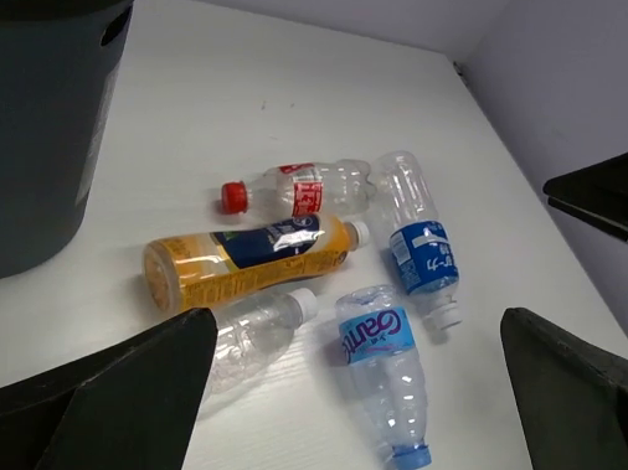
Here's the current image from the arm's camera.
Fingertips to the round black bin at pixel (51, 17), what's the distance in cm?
The distance separating the round black bin from the fingertips is 19 cm.

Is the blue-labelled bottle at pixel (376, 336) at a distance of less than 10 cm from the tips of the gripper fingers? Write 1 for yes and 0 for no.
0

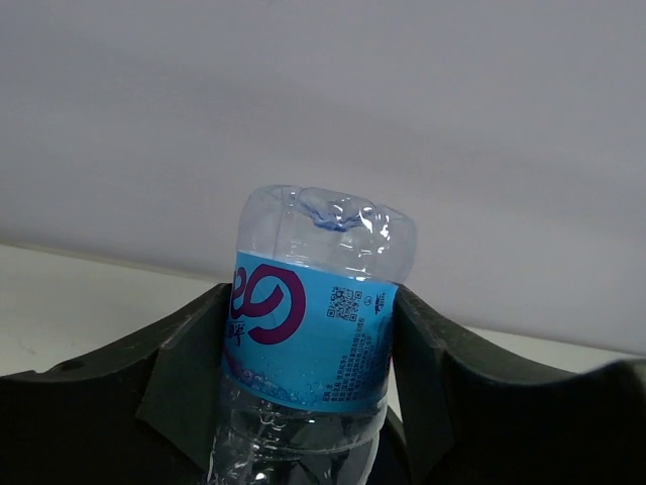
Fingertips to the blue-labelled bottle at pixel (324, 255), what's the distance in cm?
The distance separating the blue-labelled bottle from the fingertips is 3 cm.

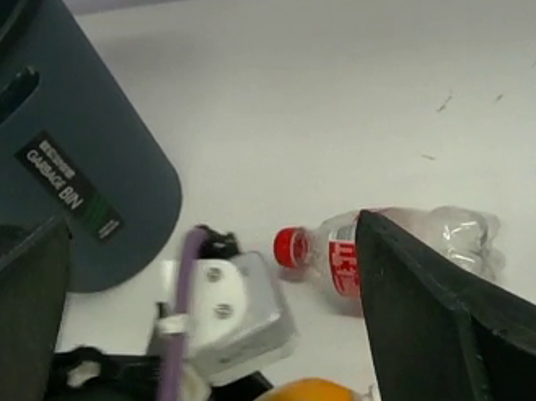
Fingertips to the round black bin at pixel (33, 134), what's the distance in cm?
The distance separating the round black bin from the fingertips is 31 cm.

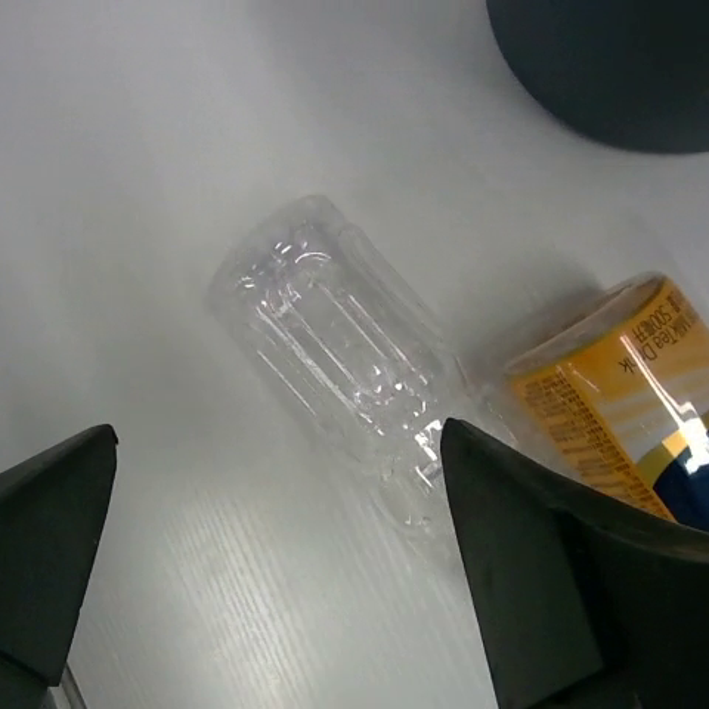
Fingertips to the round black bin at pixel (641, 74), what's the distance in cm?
The distance separating the round black bin from the fingertips is 16 cm.

